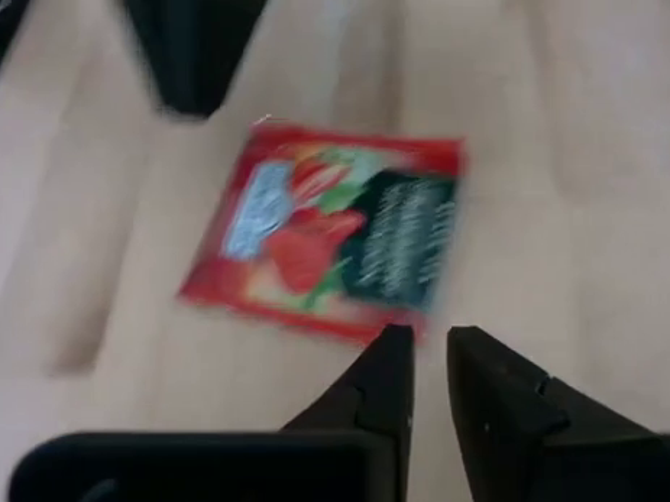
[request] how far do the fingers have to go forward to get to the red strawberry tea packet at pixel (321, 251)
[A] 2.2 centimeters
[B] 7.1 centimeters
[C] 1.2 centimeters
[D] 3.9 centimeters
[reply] D
